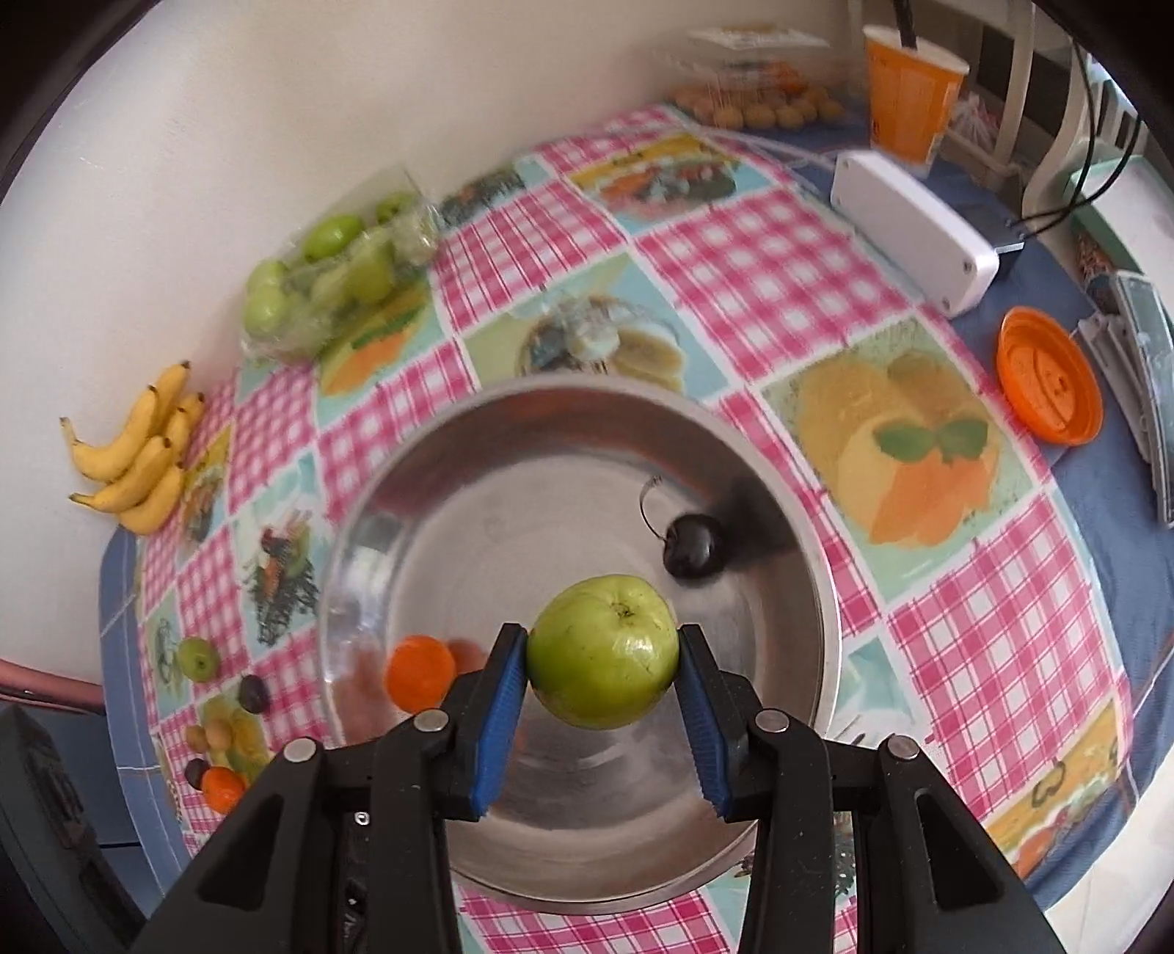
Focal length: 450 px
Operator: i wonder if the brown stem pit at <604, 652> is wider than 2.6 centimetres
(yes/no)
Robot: yes
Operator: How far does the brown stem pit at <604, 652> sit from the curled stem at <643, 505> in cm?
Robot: 11.0 centimetres
